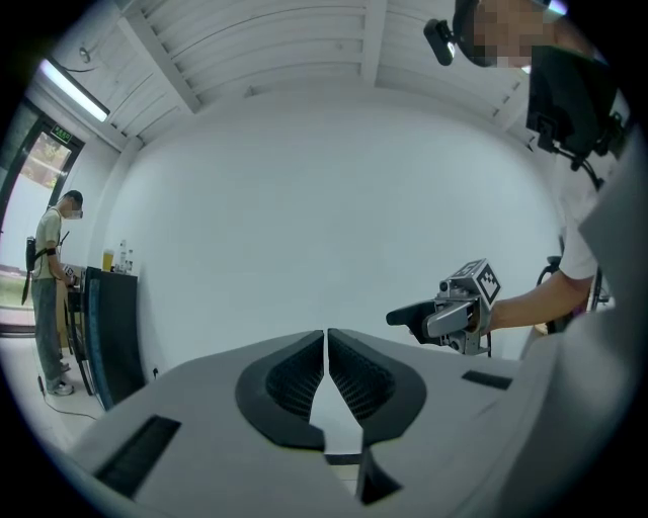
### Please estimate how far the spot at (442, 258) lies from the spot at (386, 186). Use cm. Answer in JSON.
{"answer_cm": 45.1}

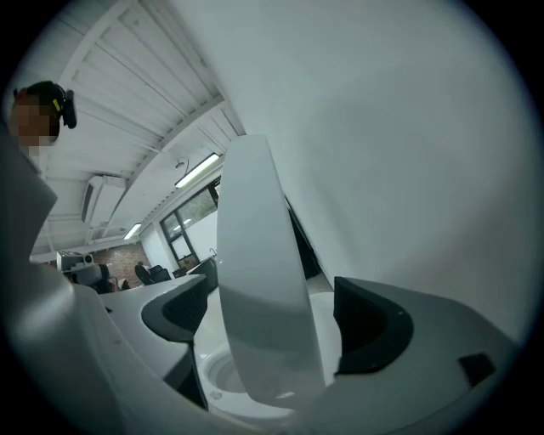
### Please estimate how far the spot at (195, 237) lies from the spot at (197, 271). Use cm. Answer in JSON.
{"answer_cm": 178.3}

